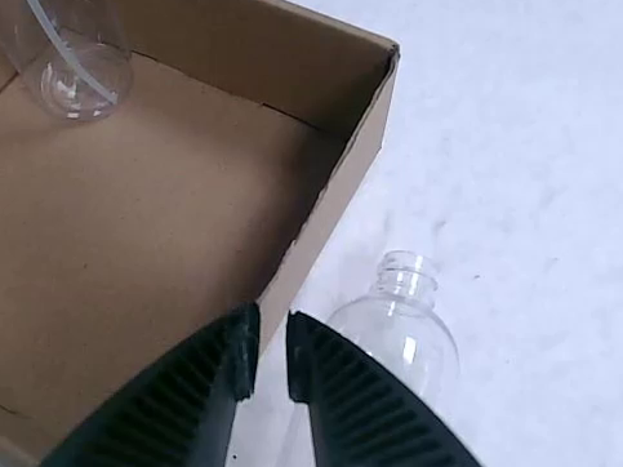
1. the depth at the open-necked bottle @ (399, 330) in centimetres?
21.0 centimeters
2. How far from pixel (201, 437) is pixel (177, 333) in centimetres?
11.5 centimeters
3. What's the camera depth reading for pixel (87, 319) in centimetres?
21.2 centimeters
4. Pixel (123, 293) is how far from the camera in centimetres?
21.7 centimeters
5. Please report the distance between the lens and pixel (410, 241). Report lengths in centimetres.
23.1 centimeters
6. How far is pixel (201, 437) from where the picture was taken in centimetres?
9.8 centimeters
